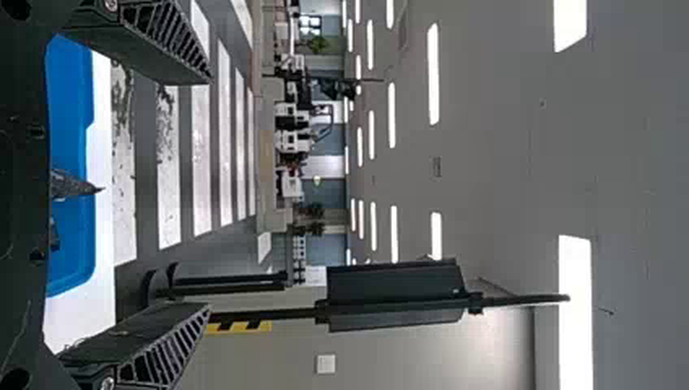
How far away does the spot at 478,171 sit from the point where this was shot?
It's about 3.29 meters away.
How much distance separates the camera from the spot at 226,18?
I'd say 4.66 meters.
What distance separates the spot at 337,259 from the spot at 226,18?
Approximately 8.15 meters.
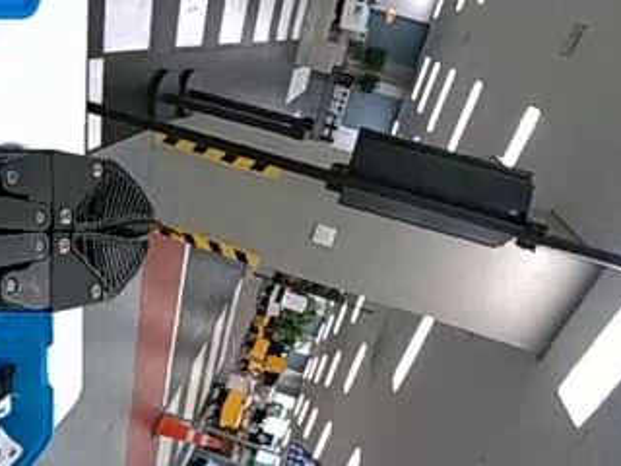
How far away does the spot at 235,88 sit from the point where this was shot?
It's about 3.57 meters away.
How much distance separates the camera from the spot at 206,237?
I'd say 2.65 meters.
What distance separates the spot at 371,249 from the spot at 206,237?
Approximately 1.03 meters.
